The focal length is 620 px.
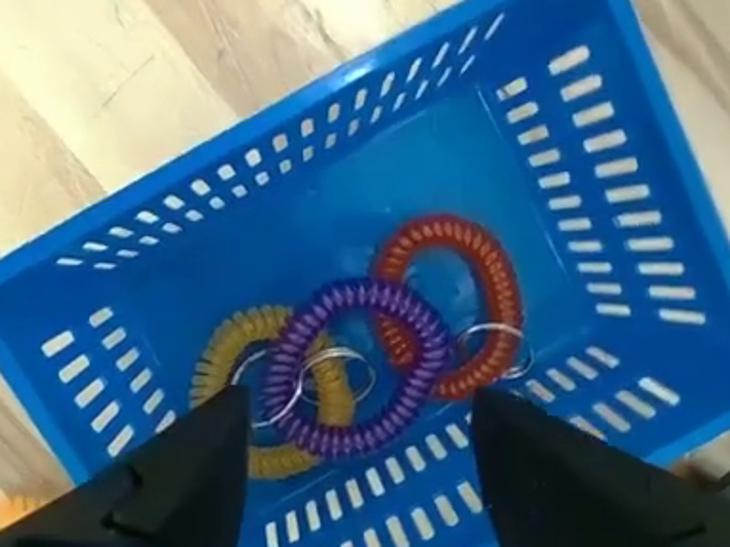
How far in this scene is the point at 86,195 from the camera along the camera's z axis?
0.578ft

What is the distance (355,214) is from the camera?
18.6 centimetres

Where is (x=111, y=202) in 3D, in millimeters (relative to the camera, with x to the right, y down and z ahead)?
(-52, -14, 122)

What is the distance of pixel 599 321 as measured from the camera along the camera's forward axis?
0.195m

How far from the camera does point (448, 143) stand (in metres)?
0.189

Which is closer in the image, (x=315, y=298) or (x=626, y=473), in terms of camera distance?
(x=626, y=473)

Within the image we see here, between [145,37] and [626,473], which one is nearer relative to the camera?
[626,473]

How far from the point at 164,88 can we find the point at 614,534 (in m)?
0.161

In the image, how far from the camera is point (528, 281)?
19.7cm

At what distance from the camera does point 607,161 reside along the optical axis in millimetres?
160

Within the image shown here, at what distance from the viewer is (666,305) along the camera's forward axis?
167 mm

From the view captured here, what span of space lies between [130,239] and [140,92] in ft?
0.170

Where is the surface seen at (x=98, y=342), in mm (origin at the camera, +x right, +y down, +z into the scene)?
(-71, 18, 158)

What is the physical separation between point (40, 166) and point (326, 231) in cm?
8.6

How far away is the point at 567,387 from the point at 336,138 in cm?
9.8

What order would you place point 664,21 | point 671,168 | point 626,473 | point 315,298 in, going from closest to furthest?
point 626,473 < point 671,168 < point 315,298 < point 664,21

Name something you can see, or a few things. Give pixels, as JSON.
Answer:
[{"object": "blue bin", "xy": [132, 262]}]

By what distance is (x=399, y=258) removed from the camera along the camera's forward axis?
0.184 metres
